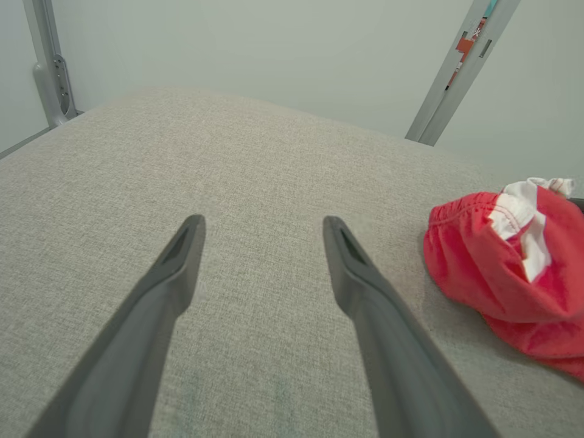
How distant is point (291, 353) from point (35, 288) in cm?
16.1

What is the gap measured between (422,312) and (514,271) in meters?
0.060

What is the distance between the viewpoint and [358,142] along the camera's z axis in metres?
0.392

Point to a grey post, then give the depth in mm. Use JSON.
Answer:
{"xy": [443, 97], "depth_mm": 701}

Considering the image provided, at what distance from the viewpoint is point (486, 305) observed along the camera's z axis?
206 millimetres

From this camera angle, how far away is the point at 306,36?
65.7 cm

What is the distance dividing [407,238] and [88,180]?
279 millimetres

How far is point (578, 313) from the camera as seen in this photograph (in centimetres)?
18.9

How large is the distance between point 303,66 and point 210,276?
2.122 ft

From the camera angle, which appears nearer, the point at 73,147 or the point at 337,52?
the point at 73,147

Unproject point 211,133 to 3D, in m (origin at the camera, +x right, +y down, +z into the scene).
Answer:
(-0.092, -0.099, 0.327)

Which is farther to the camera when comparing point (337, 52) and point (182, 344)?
point (337, 52)

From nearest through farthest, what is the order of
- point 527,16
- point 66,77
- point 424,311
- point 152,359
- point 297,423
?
point 152,359 → point 297,423 → point 424,311 → point 527,16 → point 66,77

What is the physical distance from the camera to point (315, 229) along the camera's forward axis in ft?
0.812

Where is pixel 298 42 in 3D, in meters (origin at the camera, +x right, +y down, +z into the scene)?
(0.015, -0.405, 0.665)

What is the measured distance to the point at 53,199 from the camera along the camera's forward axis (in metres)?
0.212

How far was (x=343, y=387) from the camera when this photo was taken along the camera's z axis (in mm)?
171

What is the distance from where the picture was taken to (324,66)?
69.0cm
